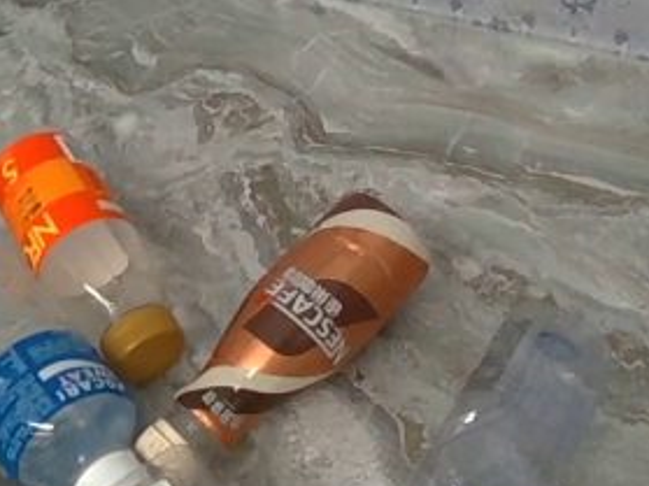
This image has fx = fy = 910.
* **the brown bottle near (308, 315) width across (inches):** 2
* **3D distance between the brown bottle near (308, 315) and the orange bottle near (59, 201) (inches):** 6
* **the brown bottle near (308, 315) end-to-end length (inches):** 5
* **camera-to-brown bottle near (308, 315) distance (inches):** 16
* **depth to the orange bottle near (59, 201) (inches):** 19
